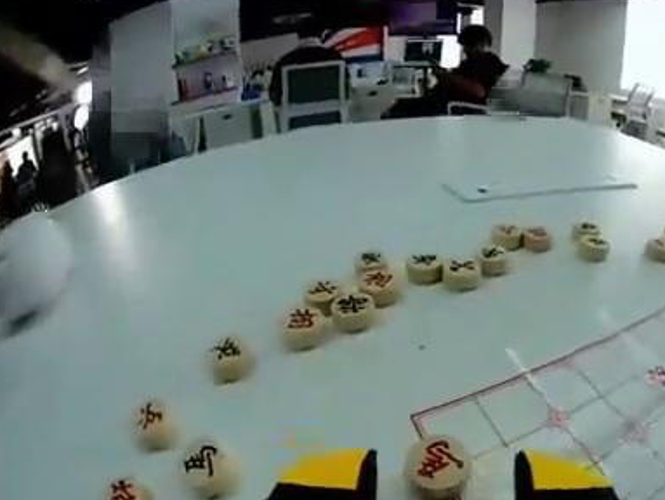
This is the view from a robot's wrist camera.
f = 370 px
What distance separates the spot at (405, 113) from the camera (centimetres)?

246.6 cm

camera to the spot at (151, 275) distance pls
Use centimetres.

32.8 cm

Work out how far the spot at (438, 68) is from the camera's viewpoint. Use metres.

2.280 m

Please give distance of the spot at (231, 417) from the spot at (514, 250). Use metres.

0.240 m

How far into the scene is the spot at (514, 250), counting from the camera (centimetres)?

26.9 cm

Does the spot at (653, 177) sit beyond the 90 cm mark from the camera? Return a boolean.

false

